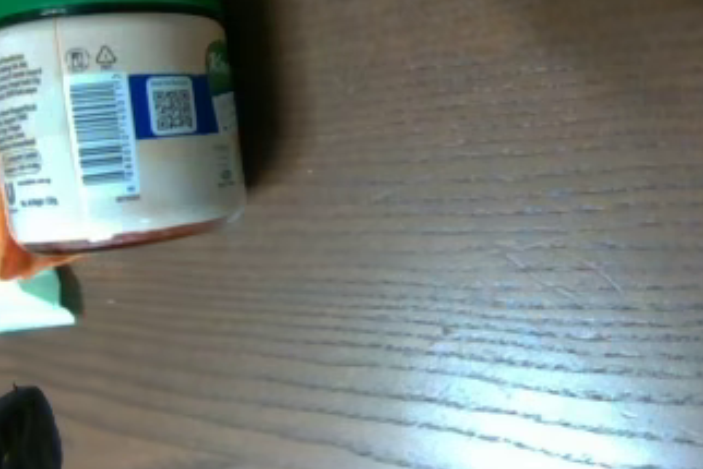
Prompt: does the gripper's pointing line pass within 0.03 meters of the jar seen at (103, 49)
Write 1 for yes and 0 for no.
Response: 0

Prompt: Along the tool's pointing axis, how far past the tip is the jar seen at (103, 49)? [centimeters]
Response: 10.4

